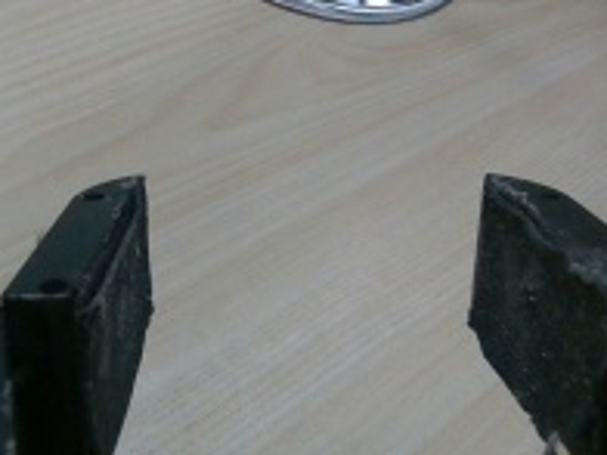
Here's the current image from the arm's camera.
Q: Can you tell how far the point at x=379, y=69 is from the camera in inches?
A: ~11.9 inches
Q: Looking at this photo, what's the depth of the point at x=528, y=140 in inches?
A: ~11.5 inches
Q: Which one is less deep in the scene, the point at x=57, y=382 or the point at x=140, y=422?
A: the point at x=57, y=382
Q: How far apart are the point at x=379, y=69 and the point at x=240, y=202 in real space, point to point in inches?
A: ~4.2 inches
Q: Which is at a greater distance from the camera, the point at x=240, y=202 or the point at x=147, y=434?
A: the point at x=240, y=202
Q: Quick one: depth of the point at x=540, y=85 in inches?
A: ~12.6 inches
